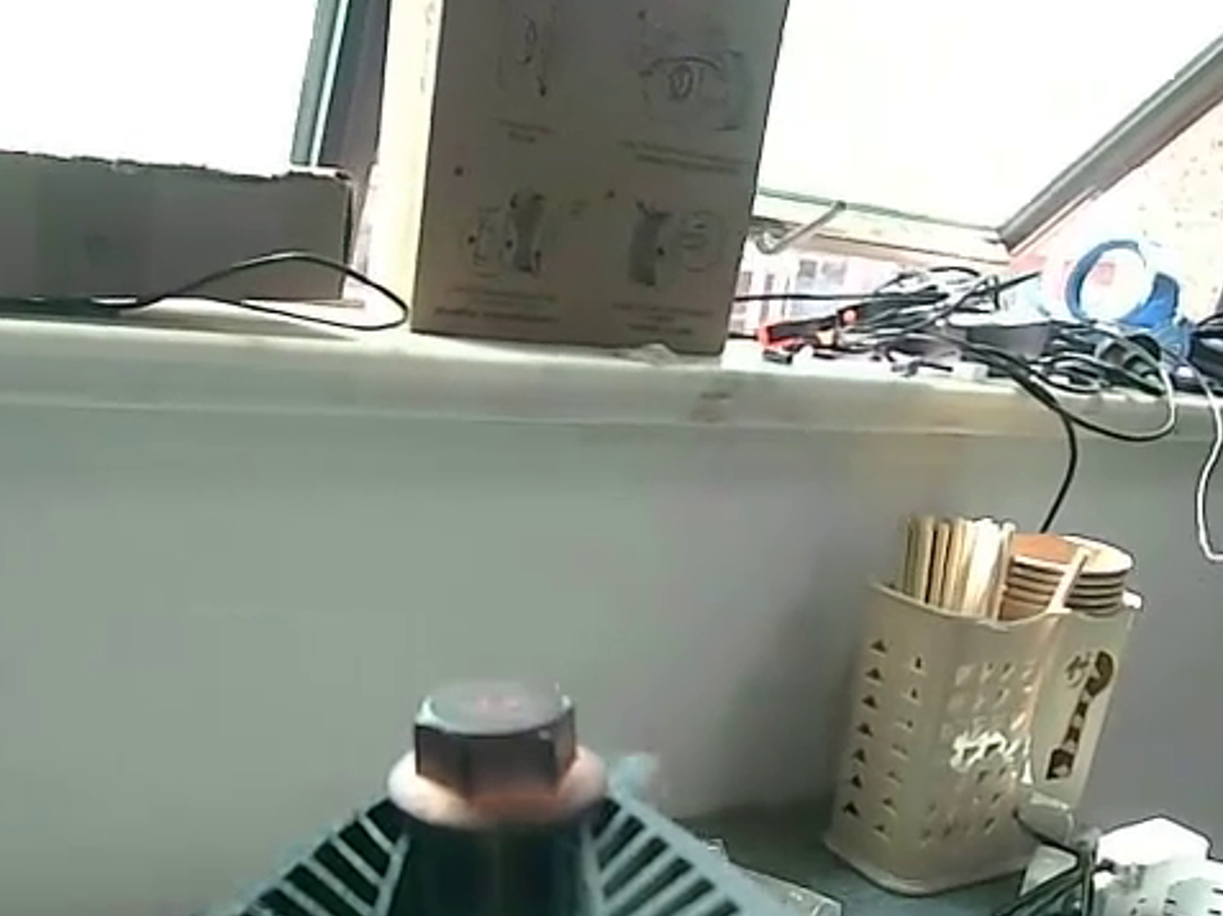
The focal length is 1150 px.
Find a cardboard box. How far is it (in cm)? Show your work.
Location: (573, 139)
Endpoints: (380, 148), (753, 176)
Size in pixels = √((753 - 380)² + (176 - 148)²) = 374 px
Physical size ≈ 19.3 cm
Distance from the camera = focal length · physical size / size in pixels = 1150 · 19.3 / 374 = 59.3 cm
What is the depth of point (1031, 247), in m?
1.358
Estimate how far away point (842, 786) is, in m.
0.655
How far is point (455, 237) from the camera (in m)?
0.542
